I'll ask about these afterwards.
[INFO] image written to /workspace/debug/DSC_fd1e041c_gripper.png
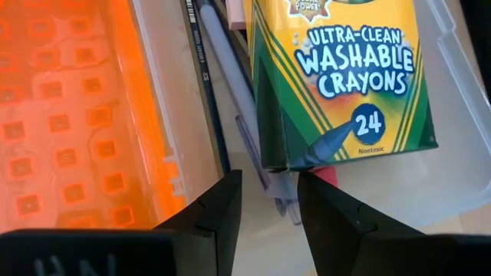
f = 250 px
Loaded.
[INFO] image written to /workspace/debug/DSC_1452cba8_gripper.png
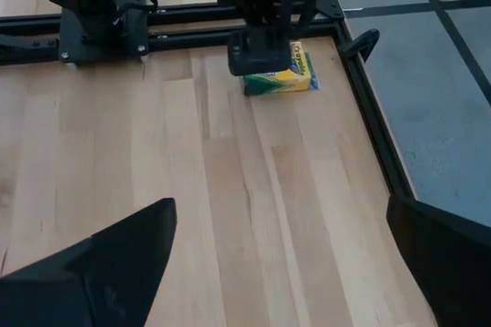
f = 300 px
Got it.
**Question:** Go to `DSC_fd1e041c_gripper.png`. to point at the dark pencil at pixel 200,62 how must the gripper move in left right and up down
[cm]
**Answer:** 3.5 centimetres left and 4.9 centimetres up should do it.

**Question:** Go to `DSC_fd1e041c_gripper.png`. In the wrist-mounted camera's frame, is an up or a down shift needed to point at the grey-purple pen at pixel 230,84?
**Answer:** Direction: up.

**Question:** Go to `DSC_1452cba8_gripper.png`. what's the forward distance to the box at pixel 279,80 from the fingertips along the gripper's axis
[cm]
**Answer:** 34.9 centimetres or so.

